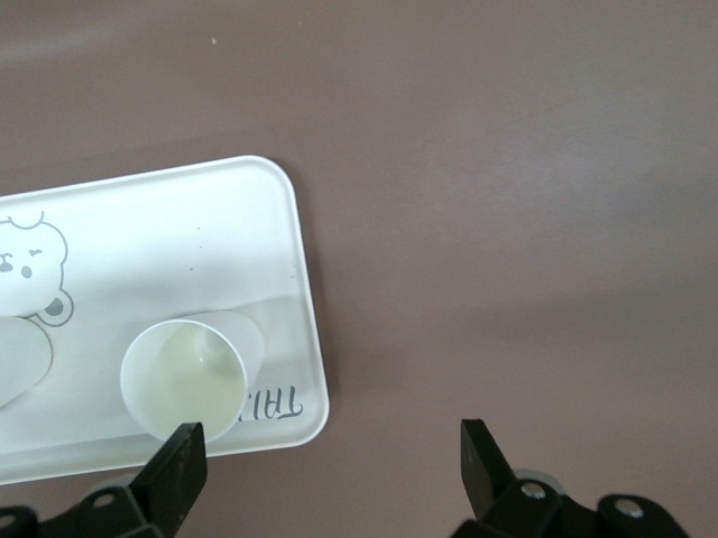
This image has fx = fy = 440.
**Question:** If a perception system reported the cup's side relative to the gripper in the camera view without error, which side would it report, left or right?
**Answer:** left

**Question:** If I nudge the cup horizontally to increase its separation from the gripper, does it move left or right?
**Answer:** left

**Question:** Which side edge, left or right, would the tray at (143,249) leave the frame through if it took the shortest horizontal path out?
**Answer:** left

